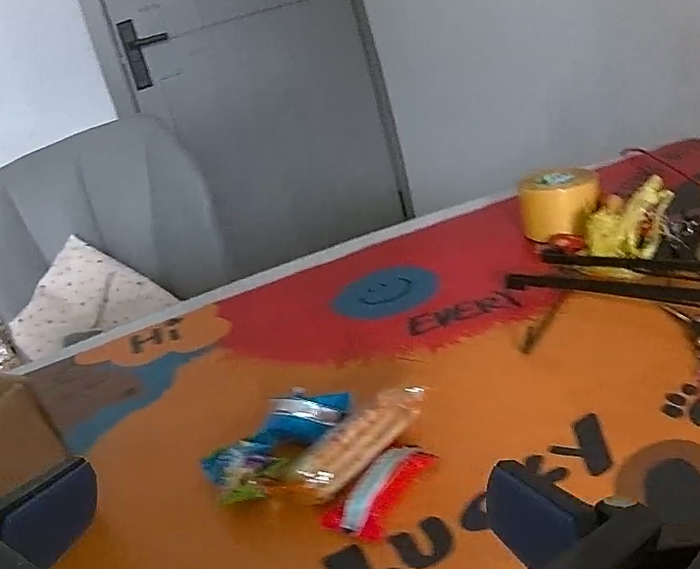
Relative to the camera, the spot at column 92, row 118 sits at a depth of 182.6 cm.
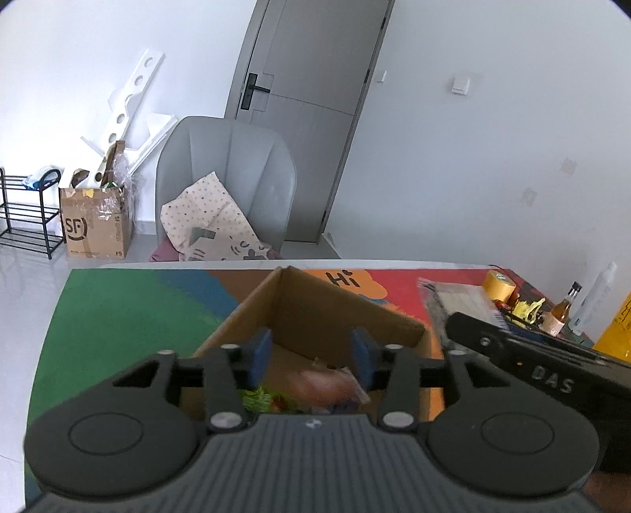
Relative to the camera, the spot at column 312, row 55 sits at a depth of 151.3 cm.
